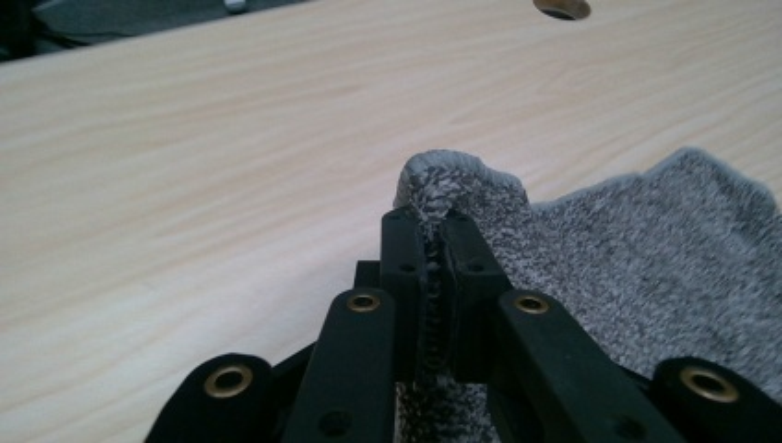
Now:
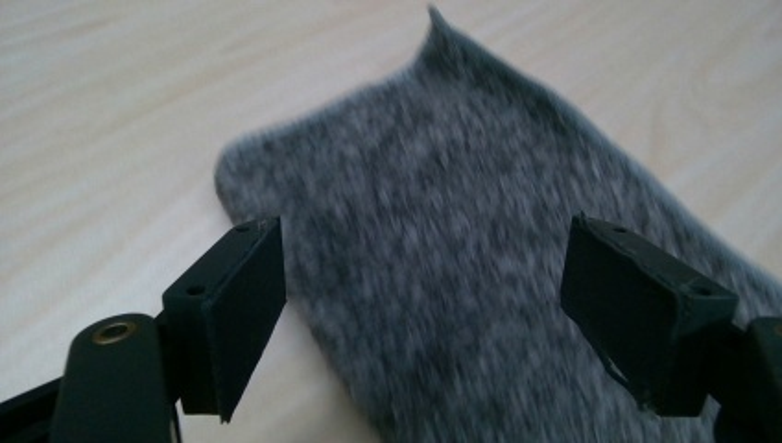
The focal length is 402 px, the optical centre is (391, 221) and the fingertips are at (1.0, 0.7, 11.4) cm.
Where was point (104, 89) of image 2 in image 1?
[362, 140]
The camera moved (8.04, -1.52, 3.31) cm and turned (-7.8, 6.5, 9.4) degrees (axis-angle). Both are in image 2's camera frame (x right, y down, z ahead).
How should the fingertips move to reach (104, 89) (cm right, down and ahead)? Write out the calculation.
Same point in image 1: (362, 140)
Lens distortion: small
Without the rotation = (362, 140) rotated by (7.8, -6.5, -9.4) degrees = (295, 89)
Parallax in x = 295 − 104 = 191 px
Pixels from centre = 295 − 391 = -96 px
Depth = (focal length × move right − pixels from centre × move ahead) / parallax = (402 × 8.04 − (-96) × 3.31) / 191 = (3232.08 − (-317.76)) / 191 = 3549.84 / 191 = 18.6 cm
Right of the camera ≈ -13.5 cm
Down from the camera ≈ -6.2 cm
Offset = (right, down, depth) − fingertips = (-13.5, -6.2, 18.6) − (1.0, 0.7, 11.4) = (-14.5, -6.9, 7.2) cm
Would the fingertips close on that exact spot? no
